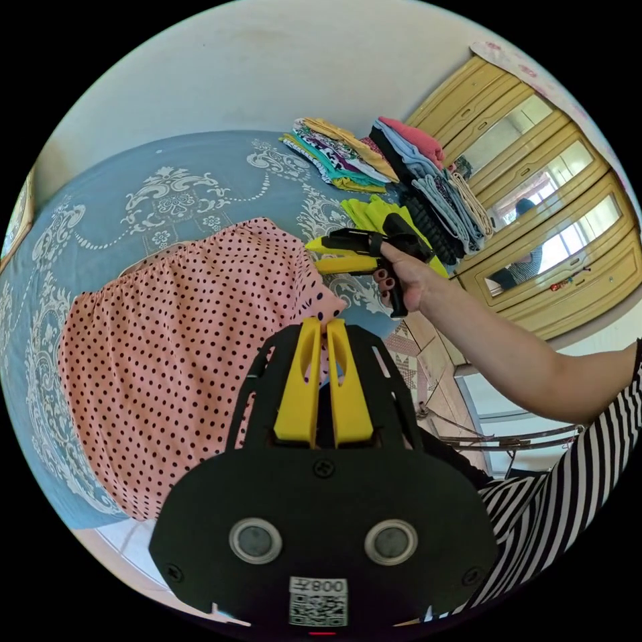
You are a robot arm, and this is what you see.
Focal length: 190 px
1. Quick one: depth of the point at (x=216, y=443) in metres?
0.193
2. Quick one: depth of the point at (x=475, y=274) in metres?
1.060
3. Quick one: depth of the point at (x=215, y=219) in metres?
0.344
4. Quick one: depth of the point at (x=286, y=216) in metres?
0.431
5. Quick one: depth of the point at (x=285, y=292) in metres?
0.321
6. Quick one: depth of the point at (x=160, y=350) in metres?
0.216
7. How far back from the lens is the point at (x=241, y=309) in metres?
0.286
